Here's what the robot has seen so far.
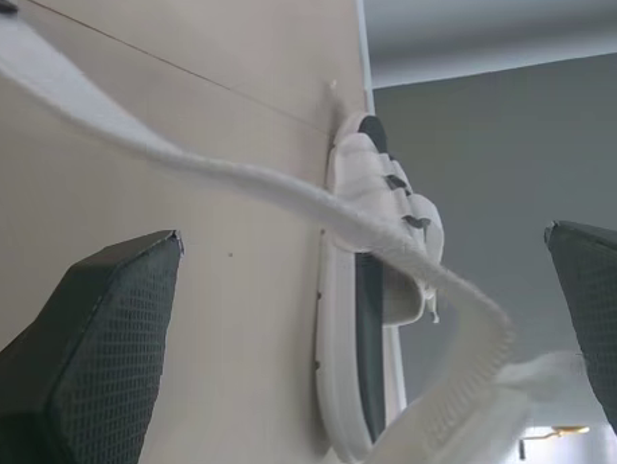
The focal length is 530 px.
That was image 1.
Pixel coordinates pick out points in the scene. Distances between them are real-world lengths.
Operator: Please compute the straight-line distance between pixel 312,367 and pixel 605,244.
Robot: 254 mm
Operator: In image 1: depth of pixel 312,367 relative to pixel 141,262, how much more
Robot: 236 mm
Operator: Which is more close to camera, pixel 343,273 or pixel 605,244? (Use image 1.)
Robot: pixel 605,244
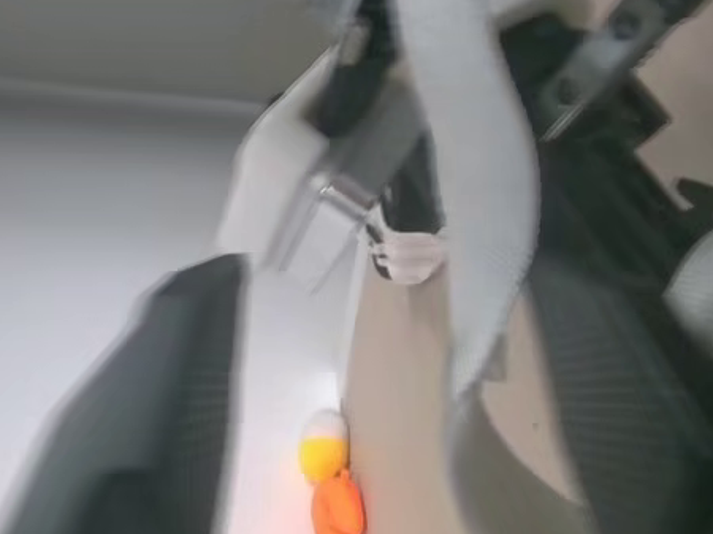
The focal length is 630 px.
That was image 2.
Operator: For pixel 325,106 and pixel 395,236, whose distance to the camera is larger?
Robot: pixel 395,236
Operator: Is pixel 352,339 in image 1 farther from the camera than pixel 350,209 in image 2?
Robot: yep
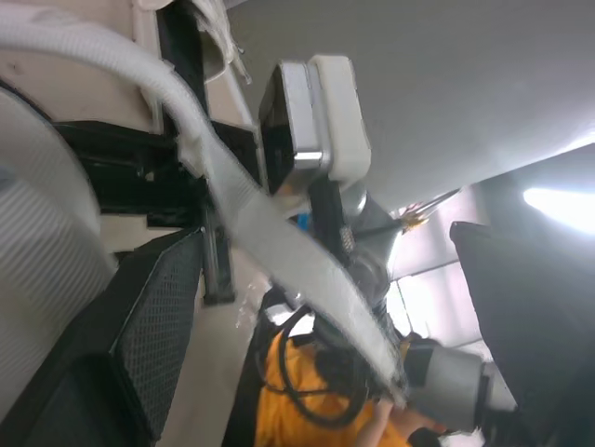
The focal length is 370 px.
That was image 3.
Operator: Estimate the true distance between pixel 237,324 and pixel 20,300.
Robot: 287 mm
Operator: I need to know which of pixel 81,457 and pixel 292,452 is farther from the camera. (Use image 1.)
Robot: pixel 292,452
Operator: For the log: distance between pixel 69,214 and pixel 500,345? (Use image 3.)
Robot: 99 mm
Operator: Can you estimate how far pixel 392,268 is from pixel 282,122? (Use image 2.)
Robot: 377 mm
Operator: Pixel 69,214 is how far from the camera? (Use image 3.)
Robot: 80 mm
